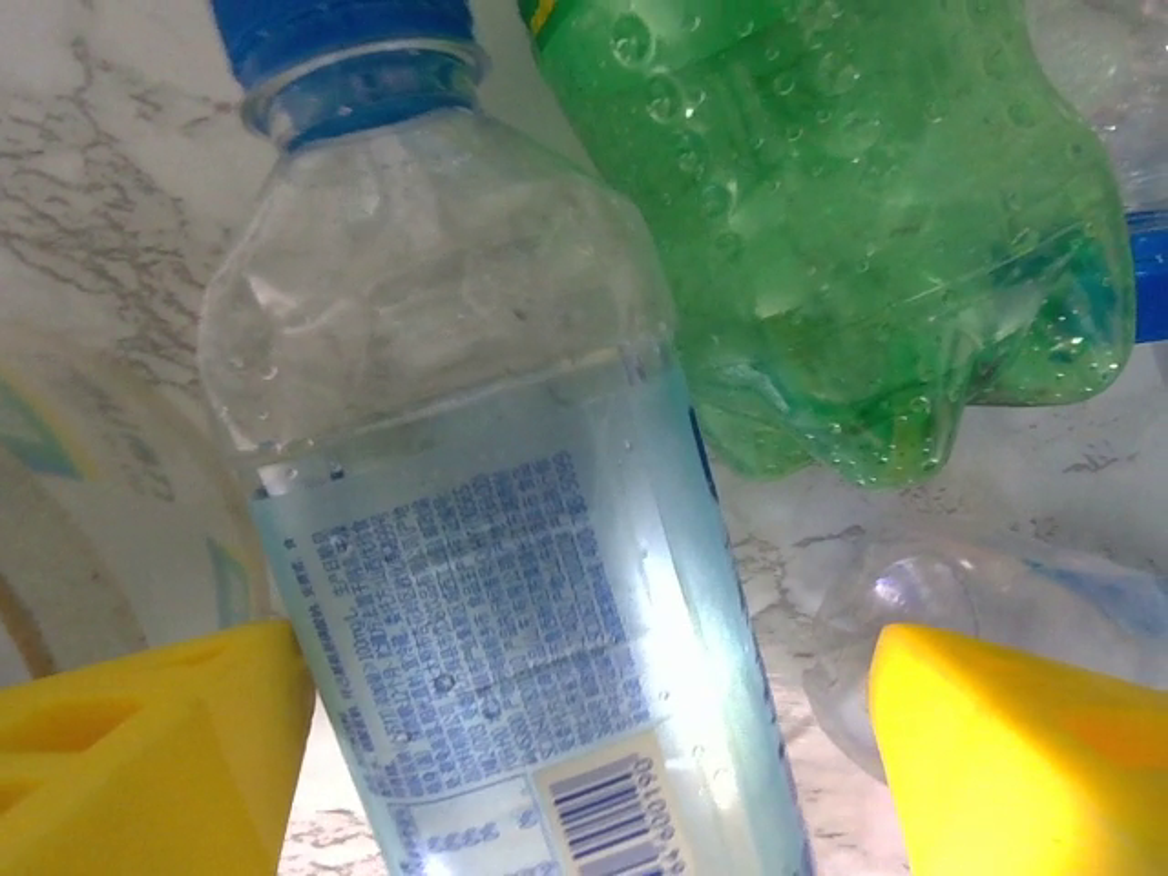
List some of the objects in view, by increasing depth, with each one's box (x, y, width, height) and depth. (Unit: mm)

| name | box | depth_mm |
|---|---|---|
| clear plastic water bottle | [199, 0, 613, 876] | 78 |
| clear plastic water bottle | [0, 325, 268, 361] | 124 |
| clear plastic water bottle | [805, 524, 363, 253] | 140 |

